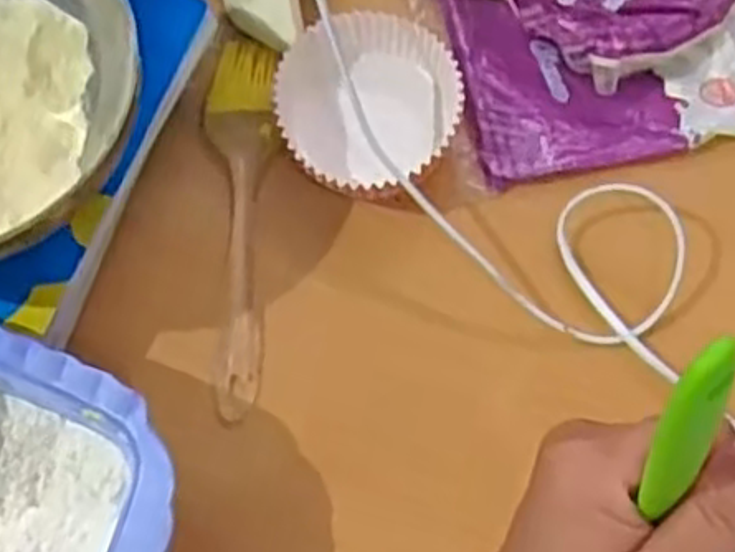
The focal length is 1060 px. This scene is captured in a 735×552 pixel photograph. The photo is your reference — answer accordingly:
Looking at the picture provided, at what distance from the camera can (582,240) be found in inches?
21.16

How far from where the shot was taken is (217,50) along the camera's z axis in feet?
1.879

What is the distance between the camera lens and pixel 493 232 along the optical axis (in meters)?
0.535

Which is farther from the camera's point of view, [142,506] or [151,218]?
[151,218]

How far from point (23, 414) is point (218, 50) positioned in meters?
0.218

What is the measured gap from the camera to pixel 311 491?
499 millimetres

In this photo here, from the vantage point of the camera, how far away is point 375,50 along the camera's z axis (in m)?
0.548

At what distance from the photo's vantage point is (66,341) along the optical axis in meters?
0.514

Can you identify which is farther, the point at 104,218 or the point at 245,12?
the point at 245,12

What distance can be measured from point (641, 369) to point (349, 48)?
21.7 centimetres

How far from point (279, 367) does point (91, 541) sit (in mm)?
117

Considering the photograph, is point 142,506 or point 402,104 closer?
point 142,506

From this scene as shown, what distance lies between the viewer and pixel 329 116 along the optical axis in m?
0.545

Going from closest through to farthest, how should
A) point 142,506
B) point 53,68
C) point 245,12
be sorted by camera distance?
point 142,506 < point 53,68 < point 245,12

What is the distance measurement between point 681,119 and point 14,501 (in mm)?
372

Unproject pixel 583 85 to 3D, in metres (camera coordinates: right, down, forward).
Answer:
(0.113, -0.100, 0.551)

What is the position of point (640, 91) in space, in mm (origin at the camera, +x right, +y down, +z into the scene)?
(142, -96, 549)

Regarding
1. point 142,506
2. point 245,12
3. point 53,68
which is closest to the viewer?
point 142,506

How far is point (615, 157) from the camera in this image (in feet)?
1.772

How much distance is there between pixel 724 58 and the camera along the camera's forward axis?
1.814 ft

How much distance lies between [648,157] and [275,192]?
7.57 inches

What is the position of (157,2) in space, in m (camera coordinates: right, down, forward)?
(-0.101, -0.132, 0.515)

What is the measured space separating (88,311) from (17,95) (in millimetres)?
107
